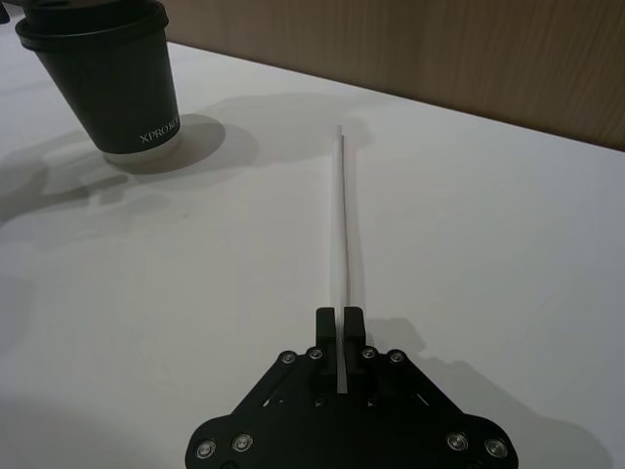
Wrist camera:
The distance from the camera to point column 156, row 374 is 167 millimeters.
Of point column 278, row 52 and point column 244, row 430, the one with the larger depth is point column 278, row 52.
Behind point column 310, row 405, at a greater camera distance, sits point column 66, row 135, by 213 millimeters.
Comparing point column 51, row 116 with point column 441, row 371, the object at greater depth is point column 51, row 116.
